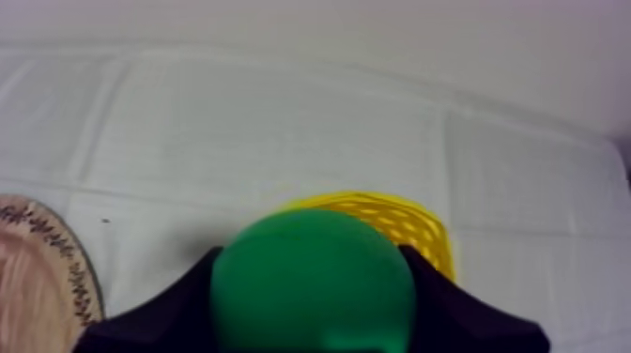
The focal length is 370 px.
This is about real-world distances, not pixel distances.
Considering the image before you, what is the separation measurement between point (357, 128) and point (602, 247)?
0.473m

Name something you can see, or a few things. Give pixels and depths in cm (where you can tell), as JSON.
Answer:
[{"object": "green pear", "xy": [311, 279]}, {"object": "basket", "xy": [424, 234], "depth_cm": 33.9}]

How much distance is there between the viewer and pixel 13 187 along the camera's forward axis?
1.066 feet

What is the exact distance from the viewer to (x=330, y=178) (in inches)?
16.61

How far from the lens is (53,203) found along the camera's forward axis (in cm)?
33.4

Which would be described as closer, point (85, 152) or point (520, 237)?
point (85, 152)

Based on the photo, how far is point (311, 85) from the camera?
463mm

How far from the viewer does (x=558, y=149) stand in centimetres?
53.5

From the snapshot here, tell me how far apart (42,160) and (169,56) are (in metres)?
0.215

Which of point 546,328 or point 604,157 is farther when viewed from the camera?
point 604,157

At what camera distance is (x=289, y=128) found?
0.434 m

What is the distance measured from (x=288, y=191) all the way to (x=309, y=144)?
0.064 metres

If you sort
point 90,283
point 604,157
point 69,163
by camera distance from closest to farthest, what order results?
point 90,283
point 69,163
point 604,157

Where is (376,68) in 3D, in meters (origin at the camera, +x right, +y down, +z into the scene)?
(0.069, -0.153, 0.489)

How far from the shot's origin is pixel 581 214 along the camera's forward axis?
49.9 centimetres

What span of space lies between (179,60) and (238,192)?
0.660 feet

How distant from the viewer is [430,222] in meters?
0.325

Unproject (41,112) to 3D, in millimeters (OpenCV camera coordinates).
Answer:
(-372, -86, 366)
